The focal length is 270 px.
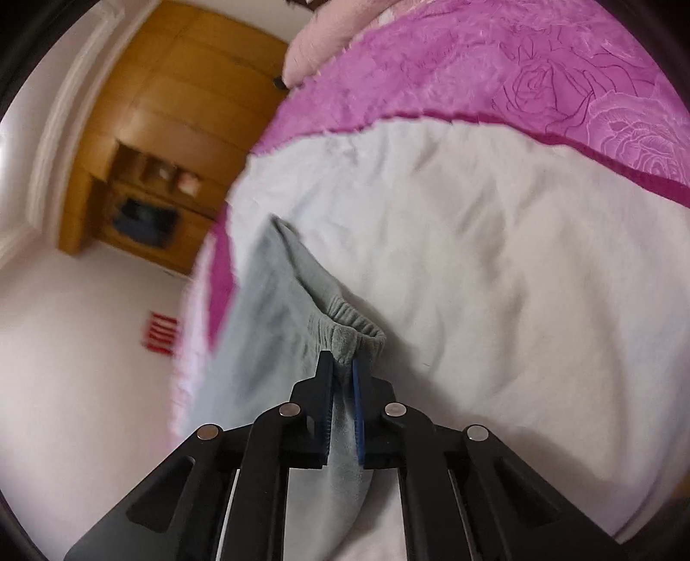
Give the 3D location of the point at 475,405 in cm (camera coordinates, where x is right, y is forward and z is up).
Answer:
(5.1, 8.7, -4.5)

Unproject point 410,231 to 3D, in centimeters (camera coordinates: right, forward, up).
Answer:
(3.7, 14.7, 3.4)

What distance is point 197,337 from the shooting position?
61.1cm

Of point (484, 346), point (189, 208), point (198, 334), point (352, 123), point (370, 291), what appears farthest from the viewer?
point (189, 208)

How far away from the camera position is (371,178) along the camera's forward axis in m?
0.200

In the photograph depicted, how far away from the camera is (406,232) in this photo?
14.9 centimetres

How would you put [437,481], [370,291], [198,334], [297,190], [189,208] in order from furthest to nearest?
[189,208]
[198,334]
[297,190]
[370,291]
[437,481]

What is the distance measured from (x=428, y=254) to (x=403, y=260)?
0.055 feet

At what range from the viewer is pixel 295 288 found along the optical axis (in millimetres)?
204

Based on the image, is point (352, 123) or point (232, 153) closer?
point (352, 123)

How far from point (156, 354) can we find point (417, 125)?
2.602m

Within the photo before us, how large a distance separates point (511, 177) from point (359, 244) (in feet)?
0.360

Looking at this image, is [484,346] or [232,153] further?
[232,153]

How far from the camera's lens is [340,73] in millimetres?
450

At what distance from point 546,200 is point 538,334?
5.7 cm

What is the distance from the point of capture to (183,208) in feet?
8.826

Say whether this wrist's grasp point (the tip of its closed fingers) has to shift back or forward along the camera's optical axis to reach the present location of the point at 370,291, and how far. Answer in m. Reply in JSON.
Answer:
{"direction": "forward", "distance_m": 0.028}

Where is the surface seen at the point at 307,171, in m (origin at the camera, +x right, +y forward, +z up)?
(-0.051, 0.332, 0.159)

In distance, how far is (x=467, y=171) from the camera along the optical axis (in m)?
0.124

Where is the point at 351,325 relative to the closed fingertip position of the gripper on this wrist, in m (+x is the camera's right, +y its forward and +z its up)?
(0.002, 0.015, 0.017)

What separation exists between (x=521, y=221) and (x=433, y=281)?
0.168 feet

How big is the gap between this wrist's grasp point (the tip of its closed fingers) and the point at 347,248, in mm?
92

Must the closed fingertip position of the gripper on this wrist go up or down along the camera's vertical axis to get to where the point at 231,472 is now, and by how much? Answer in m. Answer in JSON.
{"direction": "down", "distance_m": 0.020}

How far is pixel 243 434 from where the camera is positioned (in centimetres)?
7.2

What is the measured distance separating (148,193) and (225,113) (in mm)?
1413

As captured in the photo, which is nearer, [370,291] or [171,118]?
[370,291]

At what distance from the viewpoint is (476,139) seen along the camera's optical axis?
0.123m
